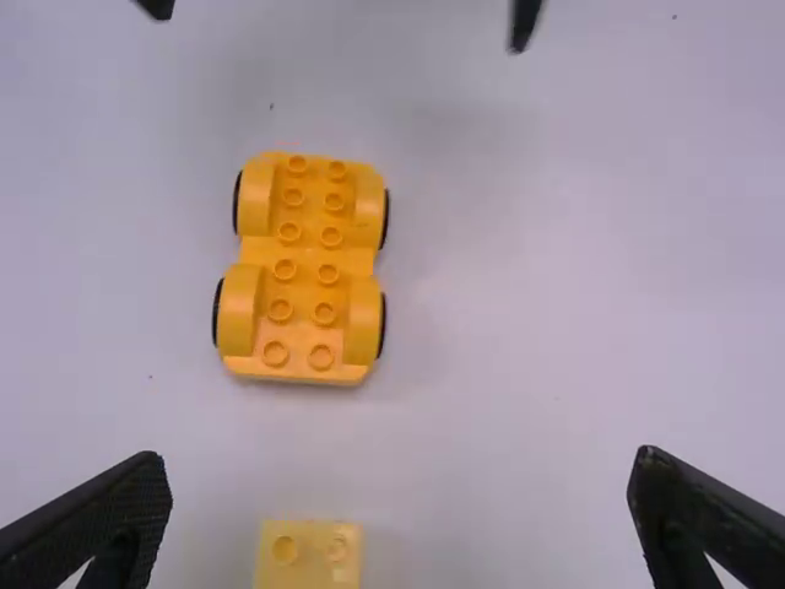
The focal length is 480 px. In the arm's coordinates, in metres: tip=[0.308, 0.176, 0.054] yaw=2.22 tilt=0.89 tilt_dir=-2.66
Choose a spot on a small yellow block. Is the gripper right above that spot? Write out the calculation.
Small yellow block: pixel (309, 556)
Going straight down, the gripper lands at: (347, 495)
Error right in the image ≈ -0.013 m
Error up in the image ≈ -0.018 m
Image right, in the arm's axes = (cos(yaw), sin(yaw)) = (cos(2.22), sin(2.22)) = (-0.605, 0.797)
Image up, in the arm's axes = (-sin(yaw), cos(yaw)) = (-0.797, -0.605)
Move = error right · image right + error up · image up = -0.013 · (-0.605, 0.797) + (-0.018) · (-0.797, -0.605) = (0.022, 0.001) m
Goal = tip + move = (0.308, 0.176) + (0.022, 0.001) = (0.330, 0.177) m
Distance to move = √(0.022² + 0.001²) = 0.022 m
Lined up (within 0.02 m)? 0.022 ≥ 0.02, so no
